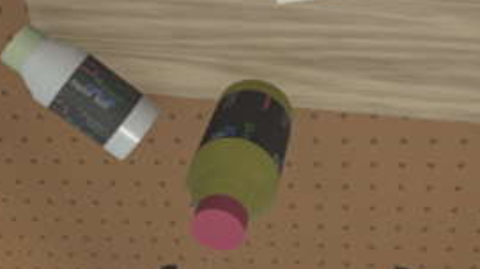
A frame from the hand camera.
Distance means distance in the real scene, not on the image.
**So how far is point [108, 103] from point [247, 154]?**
Approximately 11.0cm.

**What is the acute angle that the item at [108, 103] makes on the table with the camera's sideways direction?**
Approximately 39°.

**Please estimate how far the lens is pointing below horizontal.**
Approximately 55°.

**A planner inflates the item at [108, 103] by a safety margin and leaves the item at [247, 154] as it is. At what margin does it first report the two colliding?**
Approximately 3.6cm.

